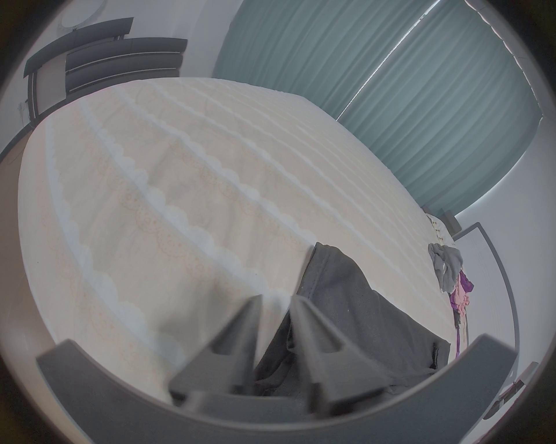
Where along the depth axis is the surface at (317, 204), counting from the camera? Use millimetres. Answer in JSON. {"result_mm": 210}
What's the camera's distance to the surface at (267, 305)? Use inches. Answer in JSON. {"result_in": 4.2}
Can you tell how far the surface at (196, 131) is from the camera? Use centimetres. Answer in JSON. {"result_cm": 17.1}
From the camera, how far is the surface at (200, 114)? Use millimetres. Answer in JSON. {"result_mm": 199}
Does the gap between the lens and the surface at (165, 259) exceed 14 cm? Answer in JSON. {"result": false}
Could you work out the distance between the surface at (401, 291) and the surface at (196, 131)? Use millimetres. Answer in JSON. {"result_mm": 420}
